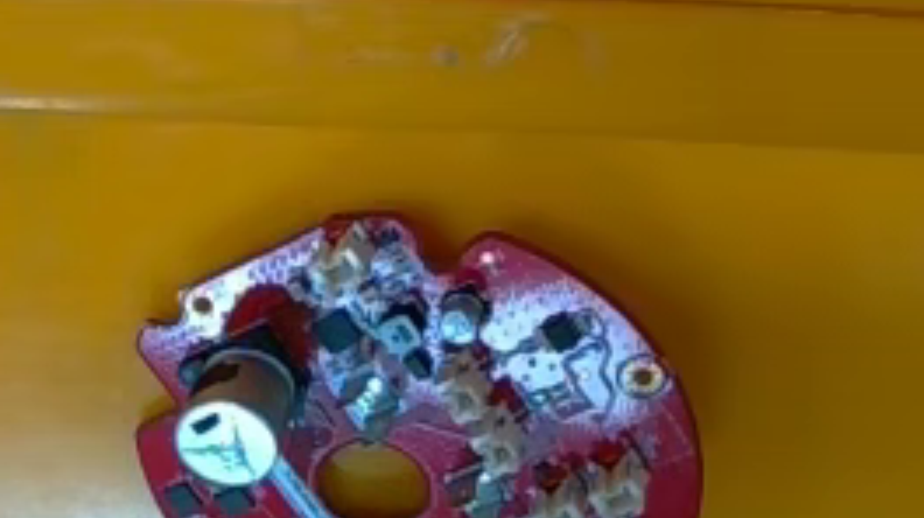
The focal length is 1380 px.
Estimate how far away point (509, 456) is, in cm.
21.5
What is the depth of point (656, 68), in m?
0.143
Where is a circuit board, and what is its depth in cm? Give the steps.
Position in the image: (540, 428)
Edge pixels: (155, 489), (684, 403)
Apparent span = √((684 - 155)² + (489 - 403)²) = 536 px
True span ≈ 8.9 cm
Depth = focal length · true span / apparent span = 1380 · 8.9 / 536 = 22.9 cm
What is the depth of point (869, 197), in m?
0.218
